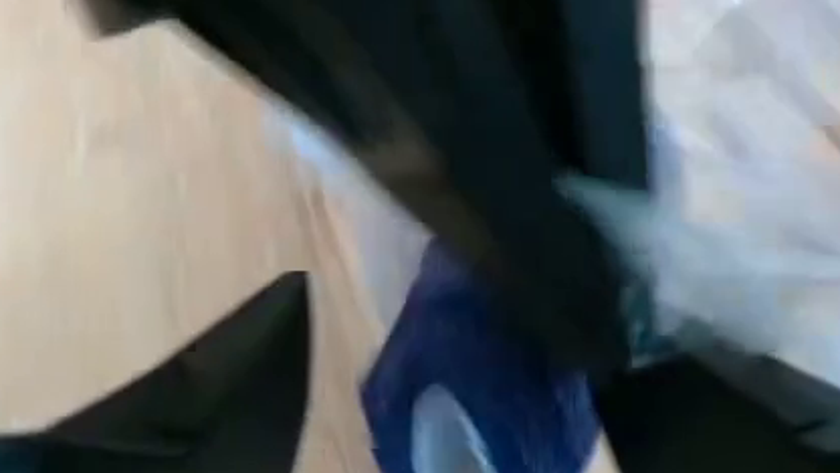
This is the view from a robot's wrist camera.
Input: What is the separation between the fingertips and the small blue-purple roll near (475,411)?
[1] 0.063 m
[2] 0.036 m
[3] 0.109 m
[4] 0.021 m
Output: 4
